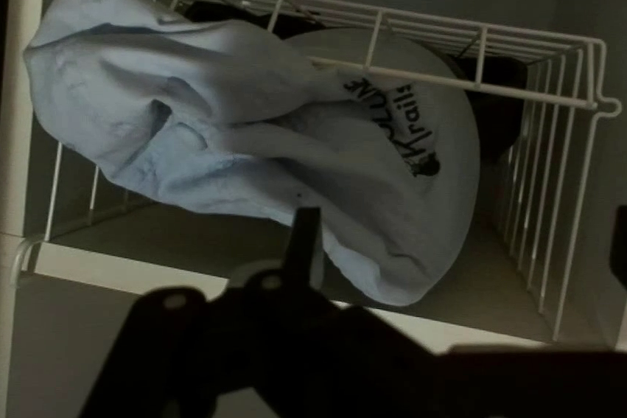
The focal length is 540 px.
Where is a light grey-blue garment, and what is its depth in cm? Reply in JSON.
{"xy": [230, 130], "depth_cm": 22.8}
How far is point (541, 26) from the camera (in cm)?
54.7
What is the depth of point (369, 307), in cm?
28.6
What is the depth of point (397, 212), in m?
0.243
